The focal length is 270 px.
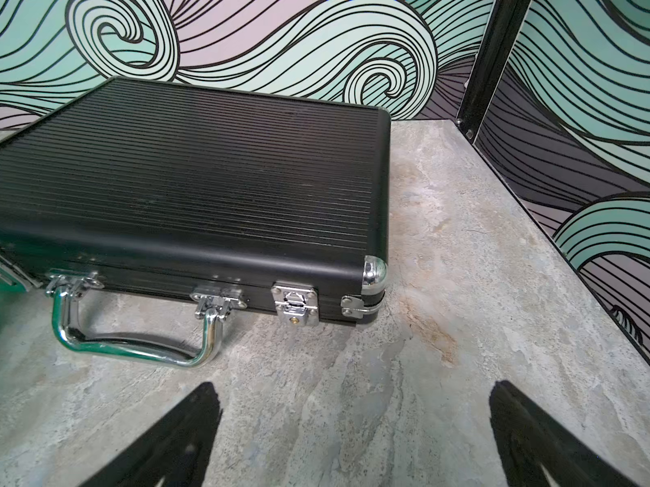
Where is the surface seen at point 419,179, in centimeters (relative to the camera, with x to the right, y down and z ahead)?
(11.1, -7.0, 30.8)

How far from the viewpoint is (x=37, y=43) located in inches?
13.90

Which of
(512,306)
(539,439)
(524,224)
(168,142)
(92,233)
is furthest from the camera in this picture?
(524,224)

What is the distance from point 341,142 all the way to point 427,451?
0.211m

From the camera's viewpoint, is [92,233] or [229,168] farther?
[229,168]

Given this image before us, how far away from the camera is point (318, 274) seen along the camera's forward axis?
153mm

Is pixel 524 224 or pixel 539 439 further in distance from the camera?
pixel 524 224

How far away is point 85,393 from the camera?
7.02 inches

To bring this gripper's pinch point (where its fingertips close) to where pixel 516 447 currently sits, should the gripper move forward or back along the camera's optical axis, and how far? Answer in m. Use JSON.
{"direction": "back", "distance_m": 0.020}

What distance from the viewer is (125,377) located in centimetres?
18.2

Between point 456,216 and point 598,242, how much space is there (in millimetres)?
154

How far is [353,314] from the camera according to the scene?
0.560 ft

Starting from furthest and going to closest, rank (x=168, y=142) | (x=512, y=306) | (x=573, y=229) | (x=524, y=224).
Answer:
1. (x=573, y=229)
2. (x=524, y=224)
3. (x=168, y=142)
4. (x=512, y=306)

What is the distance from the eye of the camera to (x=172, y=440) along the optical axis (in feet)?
0.250

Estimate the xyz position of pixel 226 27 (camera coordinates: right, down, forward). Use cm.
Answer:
(-12.0, -25.3, 35.2)

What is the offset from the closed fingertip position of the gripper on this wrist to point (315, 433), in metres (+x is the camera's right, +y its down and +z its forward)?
(-0.014, 0.052, 0.065)

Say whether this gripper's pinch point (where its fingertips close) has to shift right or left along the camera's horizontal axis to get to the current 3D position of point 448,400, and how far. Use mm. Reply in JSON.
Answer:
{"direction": "right", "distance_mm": 69}

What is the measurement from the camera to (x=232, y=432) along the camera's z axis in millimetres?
161

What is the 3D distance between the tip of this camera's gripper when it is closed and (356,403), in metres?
0.085

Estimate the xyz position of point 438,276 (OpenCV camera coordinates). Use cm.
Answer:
(9.7, 2.6, 22.3)

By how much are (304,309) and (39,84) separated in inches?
18.15

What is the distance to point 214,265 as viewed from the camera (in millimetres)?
163

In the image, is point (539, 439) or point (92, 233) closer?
point (539, 439)

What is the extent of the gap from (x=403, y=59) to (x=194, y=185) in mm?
348

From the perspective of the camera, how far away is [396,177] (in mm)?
310

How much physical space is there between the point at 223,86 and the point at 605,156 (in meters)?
0.462

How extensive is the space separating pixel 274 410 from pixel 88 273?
5.60 inches
